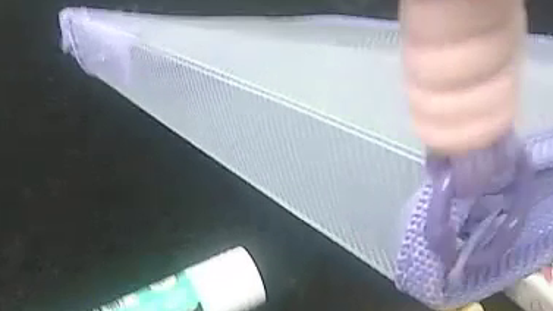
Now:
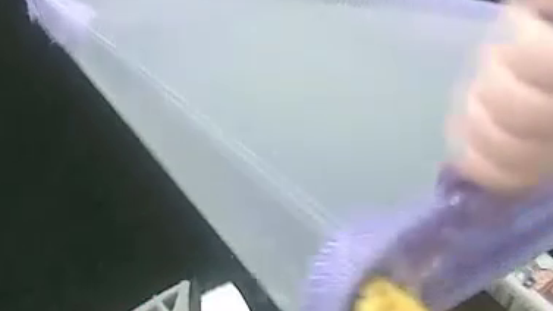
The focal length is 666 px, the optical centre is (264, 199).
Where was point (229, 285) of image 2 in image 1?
[240, 249]
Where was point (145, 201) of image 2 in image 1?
[163, 176]
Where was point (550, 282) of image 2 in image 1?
hidden
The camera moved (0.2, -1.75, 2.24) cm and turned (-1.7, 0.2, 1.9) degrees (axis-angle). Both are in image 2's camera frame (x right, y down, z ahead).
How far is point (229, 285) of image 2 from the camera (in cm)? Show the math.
Same point in image 1: (240, 249)
Lens distortion: small
With the camera's turn undone = (240, 249) rotated by (1.7, -0.2, -1.9) degrees = (239, 230)
Parallax in y = 230 - 285 = -55 px
Pixels from centre = 230 - 199 = 31 px
Depth = (focal length × move down - pixels from centre × move ahead) / parallax = (666 × (-1.75) - 31 × 2.24) / (-55) = (-1165.5 - 69.44) / (-55) = -1234.94 / (-55) = 22.5 cm
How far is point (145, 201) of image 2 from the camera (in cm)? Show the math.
Same point in image 1: (163, 176)
Lens distortion: small
With the camera's turn undone = (163, 176) rotated by (1.7, -0.2, -1.9) degrees = (159, 160)
Parallax in y = 160 - 201 = -41 px
Pixels from centre = 160 - 199 = -39 px
Depth = (focal length × move down - pixels from centre × move ahead) / parallax = (666 × (-1.75) - (-39) × 2.24) / (-41) = (-1165.5 - (-87.36)) / (-41) = -1078.14 / (-41) = 26.3 cm
